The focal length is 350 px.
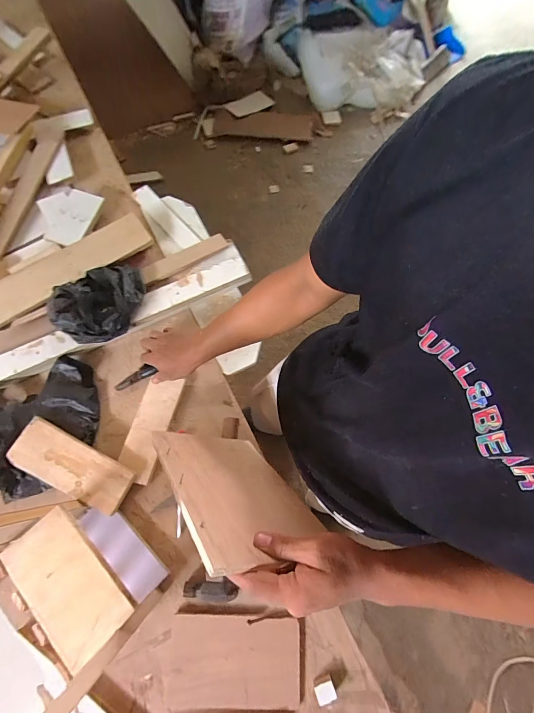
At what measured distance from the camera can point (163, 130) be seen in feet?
6.479

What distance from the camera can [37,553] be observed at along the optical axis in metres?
0.464

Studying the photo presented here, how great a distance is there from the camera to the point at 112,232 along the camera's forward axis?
0.772 m

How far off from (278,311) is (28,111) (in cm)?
95.3

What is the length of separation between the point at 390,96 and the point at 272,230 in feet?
4.364

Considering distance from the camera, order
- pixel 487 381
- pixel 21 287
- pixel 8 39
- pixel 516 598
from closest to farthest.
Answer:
pixel 487 381
pixel 516 598
pixel 21 287
pixel 8 39

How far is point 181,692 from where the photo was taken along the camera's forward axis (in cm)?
54.9

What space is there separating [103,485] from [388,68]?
9.267 feet

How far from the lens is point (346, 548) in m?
0.343

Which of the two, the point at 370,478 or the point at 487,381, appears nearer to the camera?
the point at 487,381

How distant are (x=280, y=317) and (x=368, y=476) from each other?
253 millimetres

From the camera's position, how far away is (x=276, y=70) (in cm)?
213.3

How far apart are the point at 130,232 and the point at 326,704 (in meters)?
0.951

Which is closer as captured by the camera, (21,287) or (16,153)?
(21,287)

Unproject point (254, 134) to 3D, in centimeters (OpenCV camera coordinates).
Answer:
(-7.6, -129.9, 201.9)

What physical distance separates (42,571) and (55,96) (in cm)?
122.5

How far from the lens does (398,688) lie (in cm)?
124.5

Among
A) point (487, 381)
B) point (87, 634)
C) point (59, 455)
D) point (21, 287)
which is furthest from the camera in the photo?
point (21, 287)

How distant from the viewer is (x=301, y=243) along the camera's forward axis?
5.709 ft

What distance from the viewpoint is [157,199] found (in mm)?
860

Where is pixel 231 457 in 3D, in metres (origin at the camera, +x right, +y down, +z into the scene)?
(-0.054, 0.156, 0.531)

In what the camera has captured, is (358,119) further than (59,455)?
Yes

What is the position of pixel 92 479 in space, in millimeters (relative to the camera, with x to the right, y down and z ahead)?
(-311, 220, 617)
